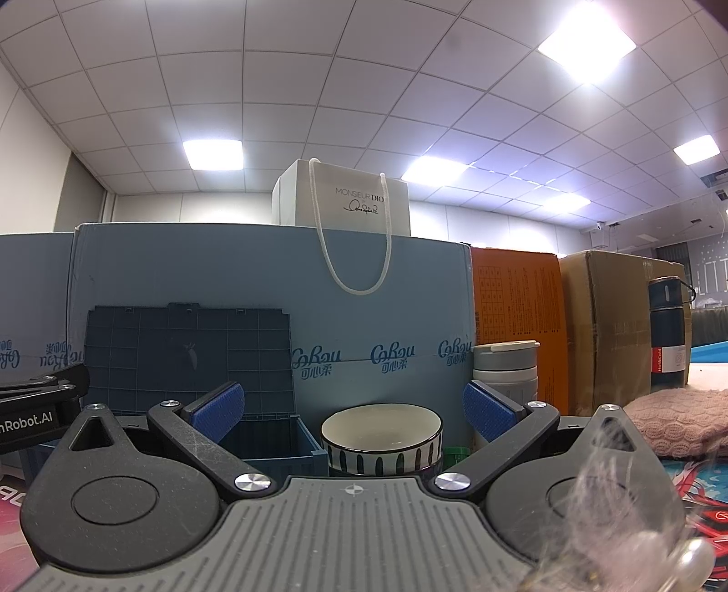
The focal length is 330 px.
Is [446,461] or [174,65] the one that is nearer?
[446,461]

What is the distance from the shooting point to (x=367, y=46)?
169.3 centimetres

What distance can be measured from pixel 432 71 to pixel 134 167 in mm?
3014

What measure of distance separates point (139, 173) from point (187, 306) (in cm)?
375.3

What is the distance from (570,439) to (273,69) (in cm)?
248.3

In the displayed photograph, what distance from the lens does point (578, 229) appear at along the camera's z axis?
480.8 cm

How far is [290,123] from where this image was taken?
8.388 ft

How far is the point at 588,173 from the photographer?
3.068 m

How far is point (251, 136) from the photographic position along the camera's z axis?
2693 millimetres

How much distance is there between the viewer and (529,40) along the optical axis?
1444 millimetres

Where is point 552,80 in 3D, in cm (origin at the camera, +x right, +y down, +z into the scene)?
(148.1, -163.8, 177.4)

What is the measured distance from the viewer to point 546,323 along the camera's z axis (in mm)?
473

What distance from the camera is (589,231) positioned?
4714mm

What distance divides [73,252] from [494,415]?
372 millimetres

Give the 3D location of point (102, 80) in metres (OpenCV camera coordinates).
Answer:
(-1.770, -1.585, 1.527)

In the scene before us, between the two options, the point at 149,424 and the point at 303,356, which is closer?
the point at 149,424

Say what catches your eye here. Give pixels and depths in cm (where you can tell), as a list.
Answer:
- grey lidded cup [505,374]: 34.0 cm
- orange box [517,319]: 46.6 cm
- dark flask [667,337]
- pink knitted cloth [674,419]
- brown carton [605,324]: 43.1 cm
- dark blue plastic crate [278,444]: 27.6 cm

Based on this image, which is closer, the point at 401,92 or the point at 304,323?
the point at 304,323
